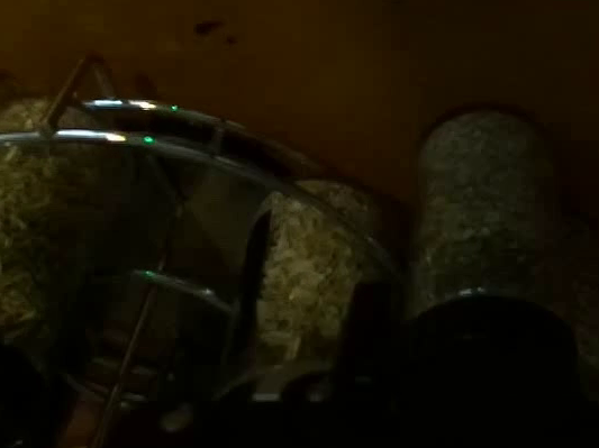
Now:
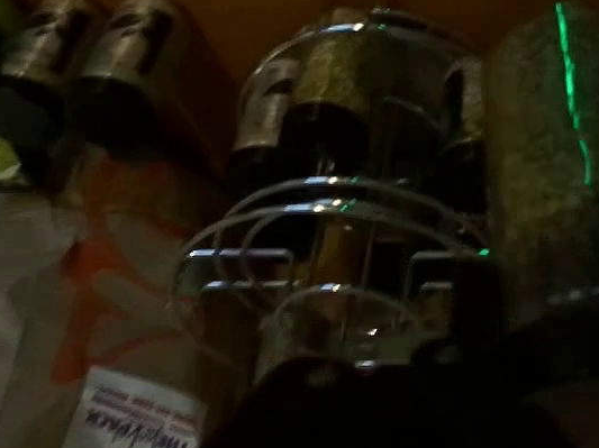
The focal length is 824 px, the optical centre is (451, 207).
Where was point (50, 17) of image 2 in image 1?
out of view
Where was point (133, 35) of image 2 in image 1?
out of view
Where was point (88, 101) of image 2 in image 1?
out of view
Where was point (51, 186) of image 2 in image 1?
out of view
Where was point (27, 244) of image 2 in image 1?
out of view
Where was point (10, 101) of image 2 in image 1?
out of view
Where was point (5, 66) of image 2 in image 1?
out of view
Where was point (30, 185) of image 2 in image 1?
out of view
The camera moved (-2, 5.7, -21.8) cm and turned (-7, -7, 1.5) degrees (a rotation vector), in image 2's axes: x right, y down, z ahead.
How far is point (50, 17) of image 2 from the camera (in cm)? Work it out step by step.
Match in image 1: out of view, so can't triangulate
Estimated depth ≈ 46.1 cm
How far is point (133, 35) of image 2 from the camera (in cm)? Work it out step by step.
Match in image 1: out of view, so can't triangulate
Estimated depth ≈ 44.9 cm
